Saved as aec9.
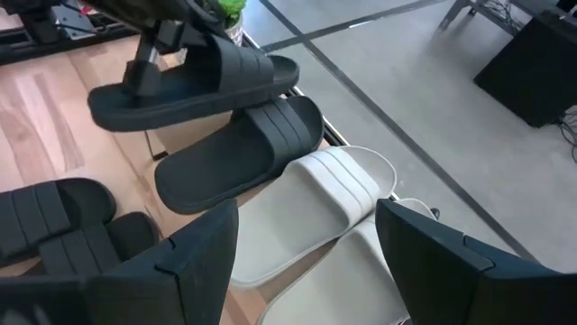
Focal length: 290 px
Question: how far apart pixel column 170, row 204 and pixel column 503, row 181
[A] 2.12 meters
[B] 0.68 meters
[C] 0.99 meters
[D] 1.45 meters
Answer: [A]

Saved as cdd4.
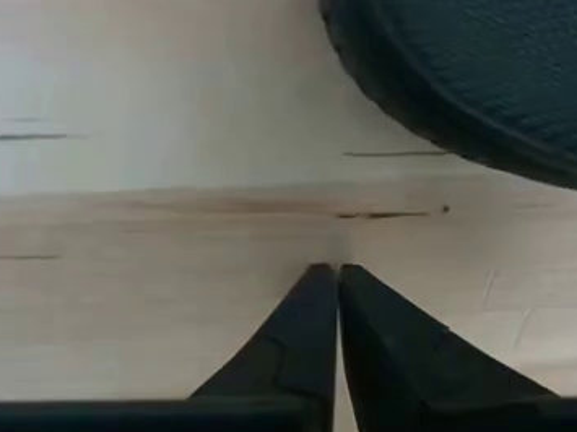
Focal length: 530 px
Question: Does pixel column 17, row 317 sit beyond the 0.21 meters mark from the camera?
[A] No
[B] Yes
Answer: [A]

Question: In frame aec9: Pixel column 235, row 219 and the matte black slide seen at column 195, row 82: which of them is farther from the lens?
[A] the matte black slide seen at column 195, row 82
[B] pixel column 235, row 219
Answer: [A]

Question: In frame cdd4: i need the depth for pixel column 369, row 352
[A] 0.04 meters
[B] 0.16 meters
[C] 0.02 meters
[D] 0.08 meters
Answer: [D]

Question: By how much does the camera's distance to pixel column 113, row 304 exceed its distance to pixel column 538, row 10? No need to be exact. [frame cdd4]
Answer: 0.02 meters

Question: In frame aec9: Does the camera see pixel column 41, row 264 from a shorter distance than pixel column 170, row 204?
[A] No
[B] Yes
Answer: [A]

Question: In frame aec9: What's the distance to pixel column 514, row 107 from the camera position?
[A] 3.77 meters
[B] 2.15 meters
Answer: [B]

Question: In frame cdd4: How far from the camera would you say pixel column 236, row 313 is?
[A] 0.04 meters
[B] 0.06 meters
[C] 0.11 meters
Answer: [C]

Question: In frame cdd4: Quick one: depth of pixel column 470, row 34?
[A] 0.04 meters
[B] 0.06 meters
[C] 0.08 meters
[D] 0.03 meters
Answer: [C]

